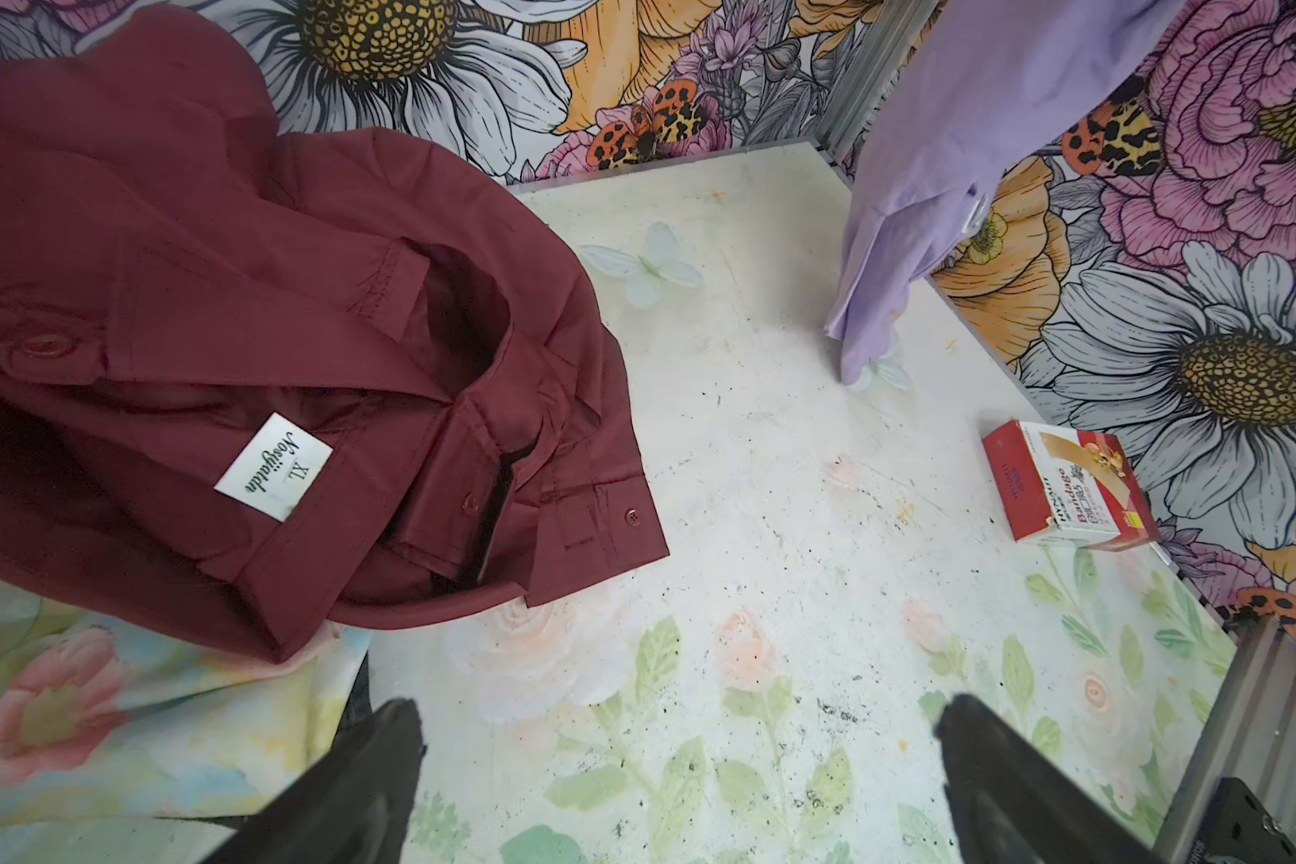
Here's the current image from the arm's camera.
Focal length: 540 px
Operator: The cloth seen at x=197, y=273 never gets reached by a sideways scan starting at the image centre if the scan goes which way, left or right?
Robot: right
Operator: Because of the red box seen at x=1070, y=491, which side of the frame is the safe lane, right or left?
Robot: left
